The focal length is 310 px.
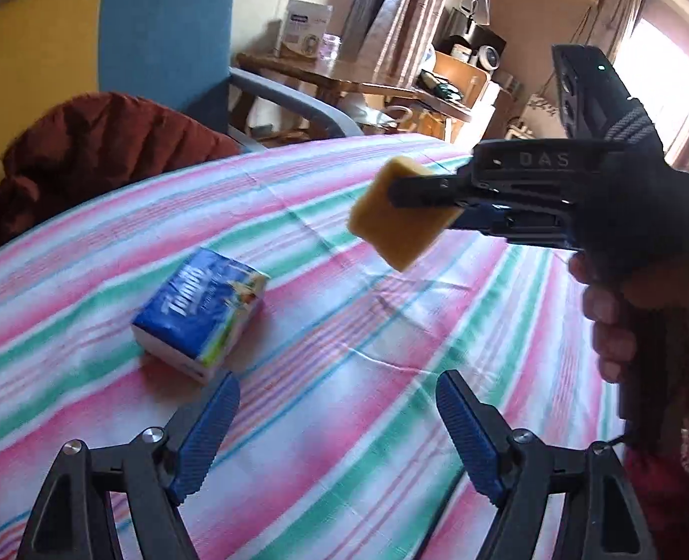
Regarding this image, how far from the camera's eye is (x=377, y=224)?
189mm

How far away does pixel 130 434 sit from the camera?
11.2 cm

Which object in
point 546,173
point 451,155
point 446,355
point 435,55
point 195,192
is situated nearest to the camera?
point 546,173

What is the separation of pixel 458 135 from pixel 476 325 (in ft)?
6.646

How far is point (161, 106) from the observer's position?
1.079ft

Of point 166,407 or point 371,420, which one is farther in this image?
point 371,420

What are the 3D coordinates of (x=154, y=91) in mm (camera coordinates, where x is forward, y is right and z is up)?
(539, -460, 467)

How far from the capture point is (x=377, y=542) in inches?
4.35

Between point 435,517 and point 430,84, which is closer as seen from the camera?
point 435,517

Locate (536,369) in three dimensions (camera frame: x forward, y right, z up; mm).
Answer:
(221, 168, -76)

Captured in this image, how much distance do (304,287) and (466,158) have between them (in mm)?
548

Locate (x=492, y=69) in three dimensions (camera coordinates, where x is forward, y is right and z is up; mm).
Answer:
(1703, 1114, 1579)

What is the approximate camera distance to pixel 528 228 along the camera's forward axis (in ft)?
0.548

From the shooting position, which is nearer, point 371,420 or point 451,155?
point 371,420

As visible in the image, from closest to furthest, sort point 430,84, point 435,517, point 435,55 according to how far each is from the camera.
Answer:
point 435,517 < point 430,84 < point 435,55

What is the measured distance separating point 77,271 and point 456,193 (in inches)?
9.99

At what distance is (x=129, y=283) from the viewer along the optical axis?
6.77 inches

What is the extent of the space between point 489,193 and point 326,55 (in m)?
1.286

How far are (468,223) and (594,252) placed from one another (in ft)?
0.289

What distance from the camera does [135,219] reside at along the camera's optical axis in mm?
213

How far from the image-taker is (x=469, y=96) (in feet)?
5.545

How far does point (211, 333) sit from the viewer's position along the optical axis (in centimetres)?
14.6

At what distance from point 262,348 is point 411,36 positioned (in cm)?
163.3
